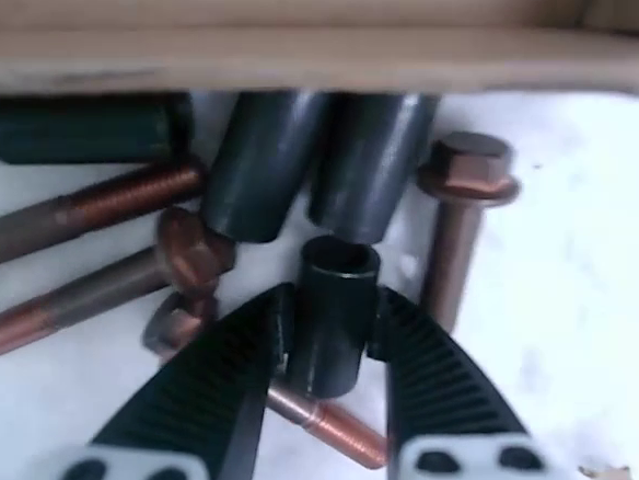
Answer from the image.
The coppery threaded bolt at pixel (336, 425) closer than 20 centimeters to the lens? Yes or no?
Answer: yes
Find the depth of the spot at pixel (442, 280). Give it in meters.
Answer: about 0.111 meters
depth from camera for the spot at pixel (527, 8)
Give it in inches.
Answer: about 3.6 inches
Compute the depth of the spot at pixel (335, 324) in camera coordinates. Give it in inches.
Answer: about 4.6 inches
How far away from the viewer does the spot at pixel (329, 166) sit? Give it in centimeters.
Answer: about 9.7 centimeters
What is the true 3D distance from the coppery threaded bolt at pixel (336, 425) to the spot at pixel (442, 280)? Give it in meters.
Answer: about 0.054 meters
